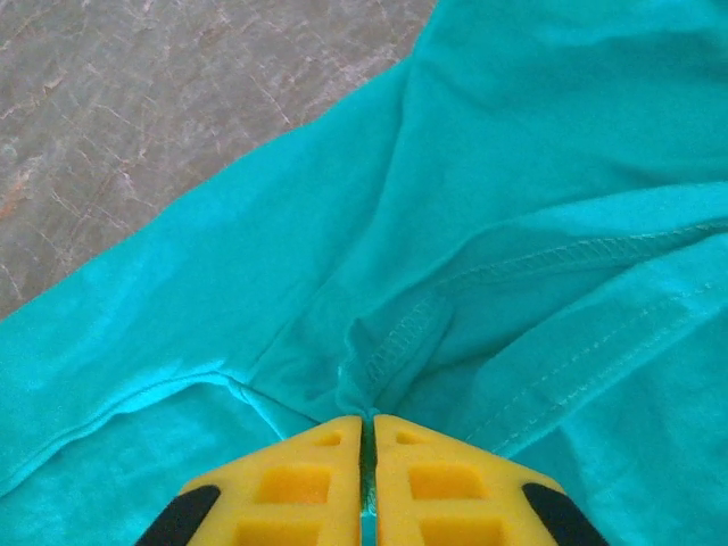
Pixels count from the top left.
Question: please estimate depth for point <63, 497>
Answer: 189 mm

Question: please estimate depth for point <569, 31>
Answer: 149 mm

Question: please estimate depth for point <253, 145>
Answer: 186 mm

